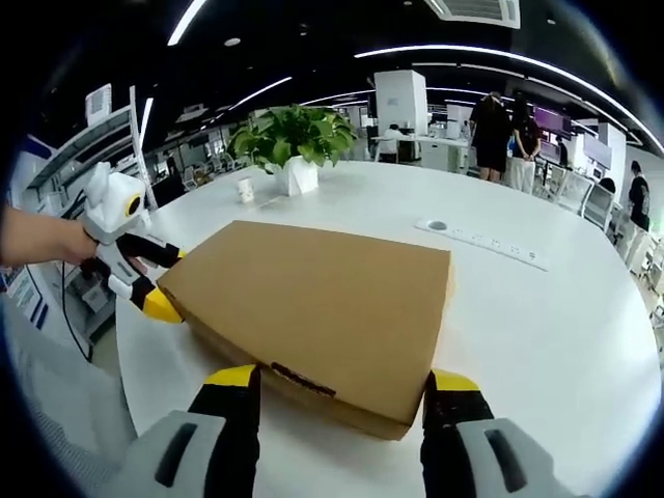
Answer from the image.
The scene depth at point (180, 159) is 454.1 cm.
The range from the camera to the small white cup located at (245, 190) is 66.7 cm.
The camera's distance to the flat power strip located at (482, 239) is greater than its distance to the box located at (311, 301) by 22.1 cm.
The potted plant located at (296, 140) appears at a camera distance of 53.2 cm.
The 3D distance between the box located at (311, 301) and the potted plant located at (296, 140) comes to 55.2 cm.
The small white cup located at (245, 190) and point (452, 317) sit about 70.8 cm from each other.
The distance from the flat power strip located at (482, 239) to point (180, 159) is 714.8 cm.
The distance from the camera to point (410, 272) is 15.3 cm.
